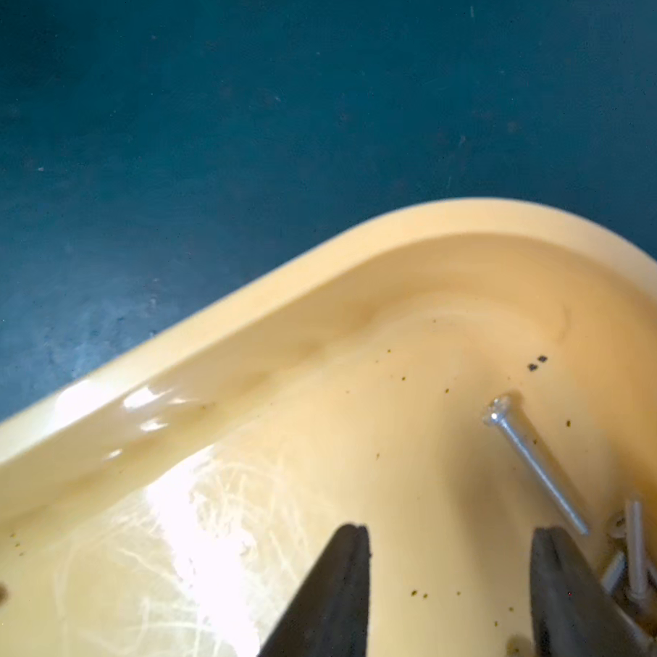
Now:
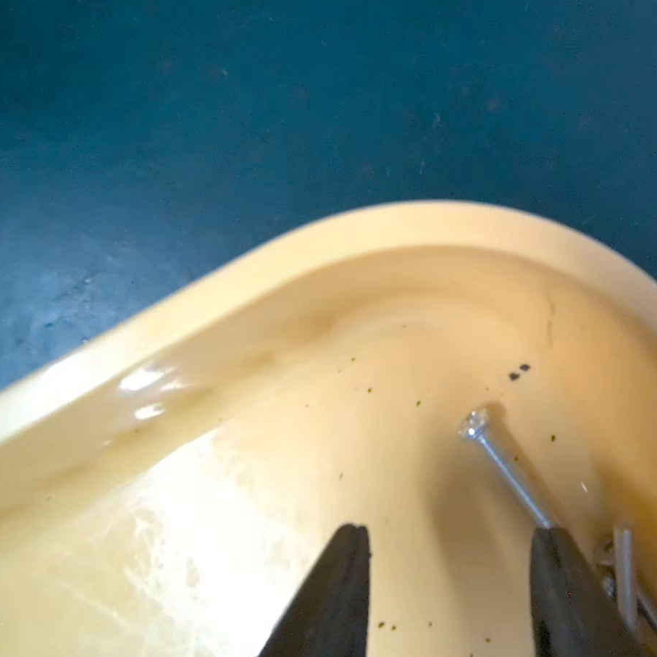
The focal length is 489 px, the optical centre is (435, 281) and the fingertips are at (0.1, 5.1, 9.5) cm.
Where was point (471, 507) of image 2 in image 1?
[492, 487]
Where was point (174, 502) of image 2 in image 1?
[229, 476]
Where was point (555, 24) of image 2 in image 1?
[567, 56]
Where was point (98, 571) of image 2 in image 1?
[160, 539]
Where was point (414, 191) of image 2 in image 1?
[445, 195]
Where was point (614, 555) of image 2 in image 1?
[626, 527]
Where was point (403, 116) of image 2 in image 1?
[432, 137]
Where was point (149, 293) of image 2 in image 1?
[210, 292]
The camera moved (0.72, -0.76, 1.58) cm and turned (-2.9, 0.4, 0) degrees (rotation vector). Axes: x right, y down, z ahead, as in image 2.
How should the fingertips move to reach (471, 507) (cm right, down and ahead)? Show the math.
Match in image 1: (492, 487)
Lens distortion: small
Without the rotation = (492, 487) rotated by (2.9, -0.4, 0) degrees = (487, 458)
Shift in y = 458 − 507 = -49 px
Pixels from centre = 458 − 281 = 177 px
Depth = (focal length × move down − pixels from centre × move ahead) / shift = (489 × (-0.76) − 177 × 1.58) / (-49) = (-371.64 − 279.66) / (-49) = -651.3 / (-49) = 13.3 cm
Right of the camera ≈ 1.0 cm
Down from the camera ≈ 5.7 cm
Offset = (right, down, depth) − fingertips = (1.0, 5.7, 13.3) − (0.1, 5.1, 9.5) = (0.9, 0.6, 3.8) cm
Would closing now pinch that exact spot? no
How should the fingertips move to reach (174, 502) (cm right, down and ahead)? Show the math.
Match in image 1: (229, 476)
Lens distortion: small
Without the rotation = (229, 476) rotated by (2.9, -0.4, 0) degrees = (229, 448)
Shift in x = 229 − 174 = 55 px
Pixels from centre = 229 − 435 = -206 px
Depth = (focal length × move right − pixels from centre × move ahead) / shift = (489 × 0.72 − (-206) × 1.58) / 55 = (352.08 − (-325.48)) / 55 = 677.56 / 55 = 12.3 cm
Right of the camera ≈ -6.6 cm
Down from the camera ≈ 5.2 cm
Offset = (right, down, depth) − fingertips = (-6.6, 5.2, 12.3) − (0.1, 5.1, 9.5) = (-6.7, 0.1, 2.8) cm
Would closing now pinch that exact spot? no
